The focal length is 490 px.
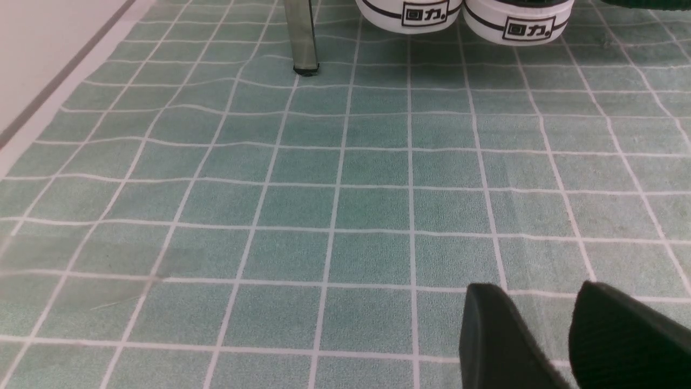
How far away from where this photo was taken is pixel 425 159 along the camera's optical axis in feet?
1.14

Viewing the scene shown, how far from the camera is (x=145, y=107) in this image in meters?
0.41

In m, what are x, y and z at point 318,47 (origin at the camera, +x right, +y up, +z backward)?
(-0.028, 0.151, -0.480)

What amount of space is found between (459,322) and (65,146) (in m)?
0.32

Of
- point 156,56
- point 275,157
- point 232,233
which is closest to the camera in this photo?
point 232,233

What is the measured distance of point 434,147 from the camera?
0.36 m

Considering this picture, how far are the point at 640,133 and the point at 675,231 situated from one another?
10.2 cm

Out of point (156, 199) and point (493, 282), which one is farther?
point (156, 199)

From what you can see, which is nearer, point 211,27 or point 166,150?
point 166,150

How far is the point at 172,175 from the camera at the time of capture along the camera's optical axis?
342mm

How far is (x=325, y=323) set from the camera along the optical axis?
24.9 cm

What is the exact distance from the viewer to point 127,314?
0.26m

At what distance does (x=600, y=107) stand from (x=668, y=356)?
1.139 feet

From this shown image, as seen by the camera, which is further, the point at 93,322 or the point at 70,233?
the point at 70,233

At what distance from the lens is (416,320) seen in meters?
0.25

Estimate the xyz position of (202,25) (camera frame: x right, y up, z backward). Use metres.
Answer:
(-0.156, 0.188, -0.528)

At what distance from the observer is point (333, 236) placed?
293 millimetres

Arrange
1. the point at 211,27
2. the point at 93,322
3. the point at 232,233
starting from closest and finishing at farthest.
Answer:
the point at 93,322, the point at 232,233, the point at 211,27

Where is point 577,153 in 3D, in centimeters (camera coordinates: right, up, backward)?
(16.2, 3.3, -34.5)

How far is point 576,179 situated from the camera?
325 mm

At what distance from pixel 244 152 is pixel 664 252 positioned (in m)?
0.28

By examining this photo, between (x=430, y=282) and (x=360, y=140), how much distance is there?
138mm

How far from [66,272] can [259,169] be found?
0.438ft
